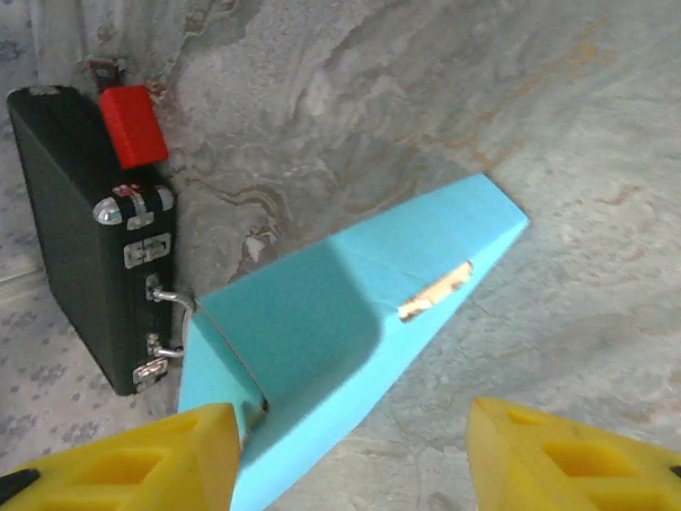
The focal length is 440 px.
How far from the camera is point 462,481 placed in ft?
0.831

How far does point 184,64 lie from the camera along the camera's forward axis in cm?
30.9

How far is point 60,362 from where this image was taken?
74.6 centimetres

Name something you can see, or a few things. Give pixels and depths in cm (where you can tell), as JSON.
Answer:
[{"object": "case", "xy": [77, 234], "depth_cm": 39.8}, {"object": "box", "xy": [347, 301]}]

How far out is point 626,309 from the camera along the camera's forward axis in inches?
6.25

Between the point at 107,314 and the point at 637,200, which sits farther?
the point at 107,314

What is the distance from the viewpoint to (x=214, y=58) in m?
0.282

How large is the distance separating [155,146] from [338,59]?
214 mm

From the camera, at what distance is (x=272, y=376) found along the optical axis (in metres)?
0.097

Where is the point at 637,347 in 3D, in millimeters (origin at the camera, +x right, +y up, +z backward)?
(111, -35, -160)

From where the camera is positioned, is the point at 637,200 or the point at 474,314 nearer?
the point at 637,200

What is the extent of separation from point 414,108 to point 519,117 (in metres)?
0.047

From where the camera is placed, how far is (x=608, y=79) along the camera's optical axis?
14.0cm

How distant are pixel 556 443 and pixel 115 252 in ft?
1.225

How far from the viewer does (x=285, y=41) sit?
0.767 feet

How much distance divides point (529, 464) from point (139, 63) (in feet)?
1.286

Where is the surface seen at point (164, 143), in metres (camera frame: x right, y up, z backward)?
(-0.147, 0.093, -0.369)

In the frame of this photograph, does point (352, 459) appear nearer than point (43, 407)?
Yes
